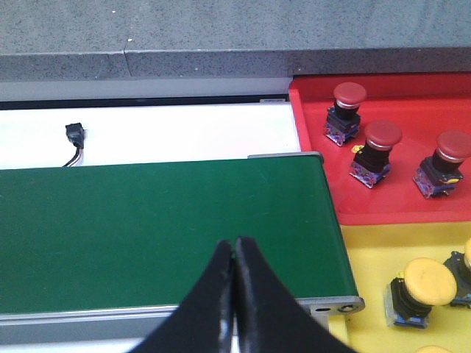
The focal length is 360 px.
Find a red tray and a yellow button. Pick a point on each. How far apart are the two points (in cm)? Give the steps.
Red tray: at (427, 103), depth ≈ 52.5 cm
Yellow button: at (430, 283), depth ≈ 27.9 cm
Offset in the image plane ≈ 22.2 cm
Depth offset = 52.5 - 27.9 = 24.6 cm
Distance = √(offset in the image plane² + depth offset²) = √(22.2² + 24.6²) = 33.1 cm
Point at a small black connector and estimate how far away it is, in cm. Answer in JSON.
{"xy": [74, 130], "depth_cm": 48.7}
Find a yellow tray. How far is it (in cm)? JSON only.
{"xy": [380, 250], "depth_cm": 37.8}
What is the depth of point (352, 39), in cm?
47.5
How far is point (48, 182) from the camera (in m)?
0.358
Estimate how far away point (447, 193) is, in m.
0.407
